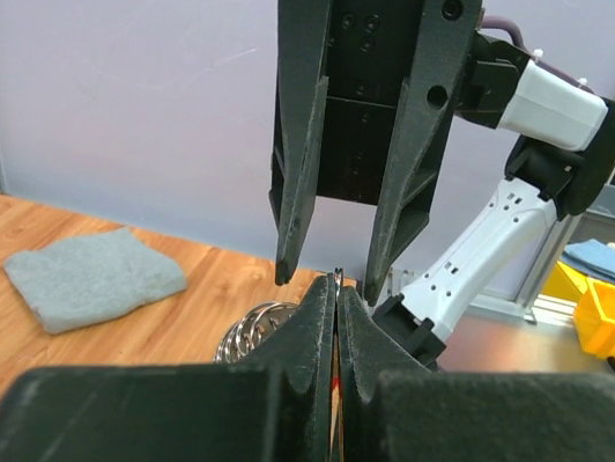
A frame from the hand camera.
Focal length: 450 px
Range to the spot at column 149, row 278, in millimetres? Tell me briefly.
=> Estimated at 667 millimetres.
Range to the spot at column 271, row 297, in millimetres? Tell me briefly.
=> Estimated at 718 millimetres.
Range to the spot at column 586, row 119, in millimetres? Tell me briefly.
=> Estimated at 413 millimetres.
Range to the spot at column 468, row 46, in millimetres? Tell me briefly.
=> Estimated at 168 millimetres.
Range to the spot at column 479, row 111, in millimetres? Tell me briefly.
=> Estimated at 295 millimetres.
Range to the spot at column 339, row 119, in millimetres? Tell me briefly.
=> Estimated at 206 millimetres.
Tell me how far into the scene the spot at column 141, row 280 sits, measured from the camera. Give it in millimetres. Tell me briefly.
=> Estimated at 660 millimetres.
